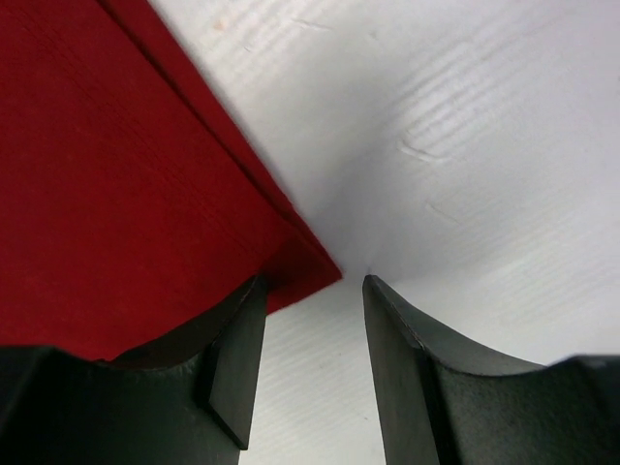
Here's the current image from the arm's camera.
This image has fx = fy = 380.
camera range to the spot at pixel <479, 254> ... 14.5 cm
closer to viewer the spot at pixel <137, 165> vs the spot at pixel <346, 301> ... the spot at pixel <137, 165>
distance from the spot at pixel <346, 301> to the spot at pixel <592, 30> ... 12.0 cm
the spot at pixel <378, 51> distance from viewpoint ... 11.6 cm
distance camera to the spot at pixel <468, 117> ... 12.3 cm
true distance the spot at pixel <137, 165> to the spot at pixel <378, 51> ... 9.0 cm
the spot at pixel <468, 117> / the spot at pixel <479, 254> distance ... 5.2 cm
